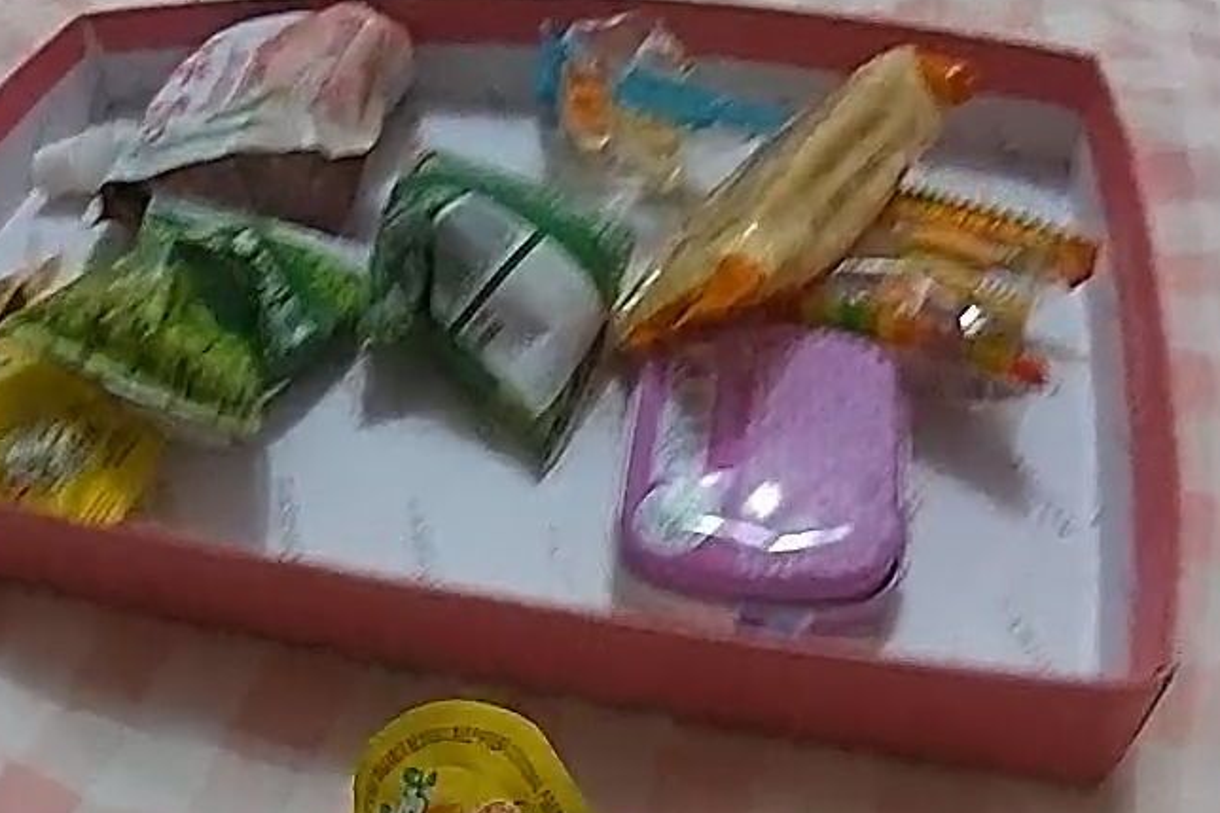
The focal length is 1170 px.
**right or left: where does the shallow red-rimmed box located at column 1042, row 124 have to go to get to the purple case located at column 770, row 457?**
left

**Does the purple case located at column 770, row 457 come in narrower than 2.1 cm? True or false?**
false

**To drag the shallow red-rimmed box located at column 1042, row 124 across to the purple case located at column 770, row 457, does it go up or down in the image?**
down

